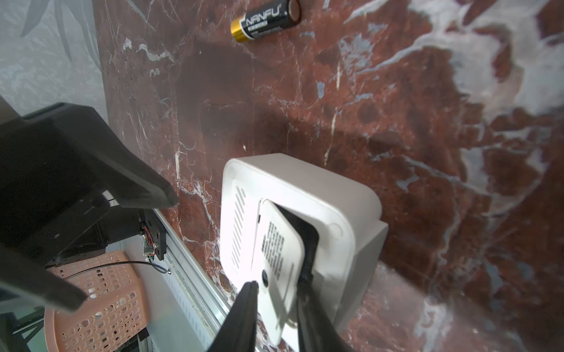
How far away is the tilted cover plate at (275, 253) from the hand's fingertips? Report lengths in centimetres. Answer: 1.6cm
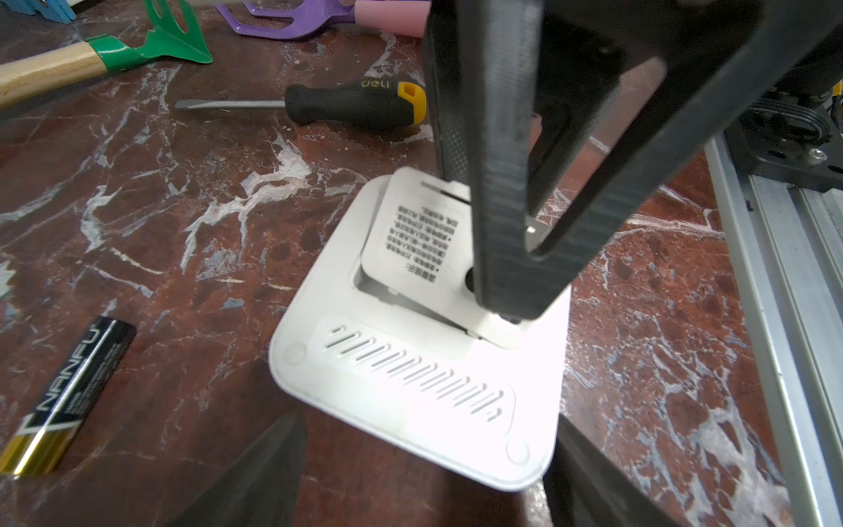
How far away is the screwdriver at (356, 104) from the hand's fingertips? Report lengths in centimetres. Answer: 16.8cm
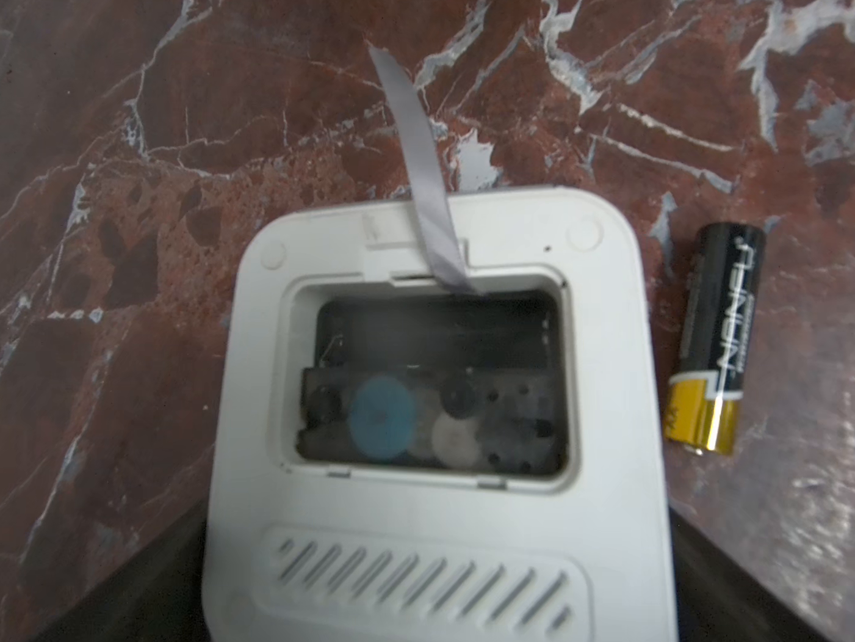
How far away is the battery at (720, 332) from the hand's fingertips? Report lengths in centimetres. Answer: 7.7cm
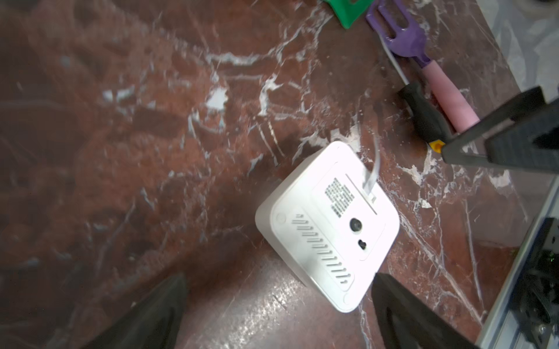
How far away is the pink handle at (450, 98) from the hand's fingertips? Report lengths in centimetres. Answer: 31.4cm
